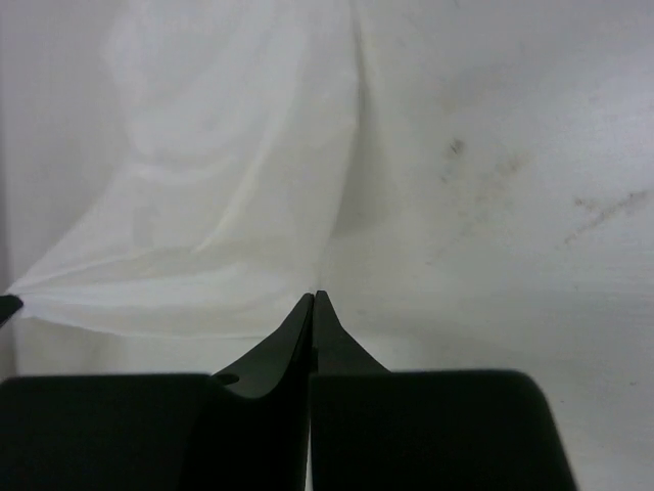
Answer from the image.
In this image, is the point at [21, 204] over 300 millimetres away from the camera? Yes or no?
yes
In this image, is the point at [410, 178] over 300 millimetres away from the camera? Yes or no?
no
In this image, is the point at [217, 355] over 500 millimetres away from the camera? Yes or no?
no
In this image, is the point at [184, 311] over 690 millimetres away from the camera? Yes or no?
no
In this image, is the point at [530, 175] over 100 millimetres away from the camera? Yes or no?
yes
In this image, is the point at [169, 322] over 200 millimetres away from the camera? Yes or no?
yes
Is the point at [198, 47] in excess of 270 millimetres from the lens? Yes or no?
yes
